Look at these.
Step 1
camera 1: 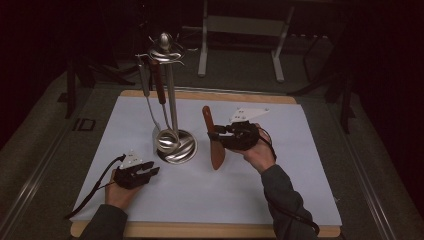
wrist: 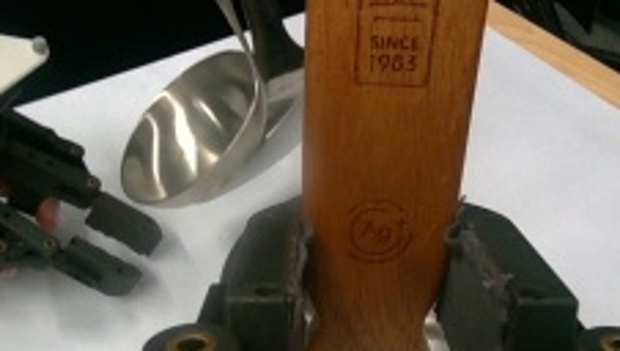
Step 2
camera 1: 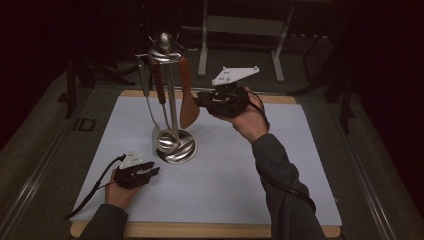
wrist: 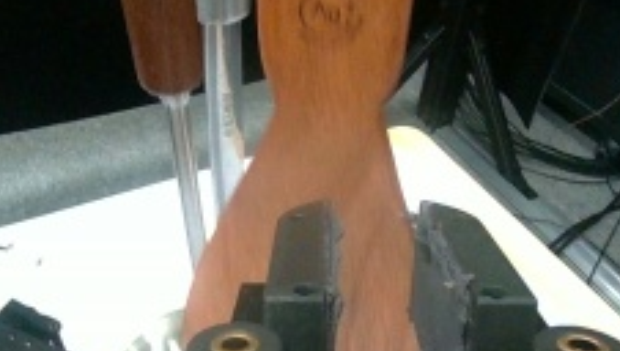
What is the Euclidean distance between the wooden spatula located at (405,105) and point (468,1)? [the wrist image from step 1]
Approx. 1.6 cm.
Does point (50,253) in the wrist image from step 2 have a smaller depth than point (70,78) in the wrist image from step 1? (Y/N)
Y.
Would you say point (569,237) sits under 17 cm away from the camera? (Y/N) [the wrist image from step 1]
N.
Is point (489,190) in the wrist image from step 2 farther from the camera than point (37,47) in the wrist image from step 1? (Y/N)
Y.
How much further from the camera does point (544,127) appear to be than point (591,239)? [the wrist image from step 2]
Approx. 33.6 cm.
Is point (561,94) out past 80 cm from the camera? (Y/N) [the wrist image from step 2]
Y.
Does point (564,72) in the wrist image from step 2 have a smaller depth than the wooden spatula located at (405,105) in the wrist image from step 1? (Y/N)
N.
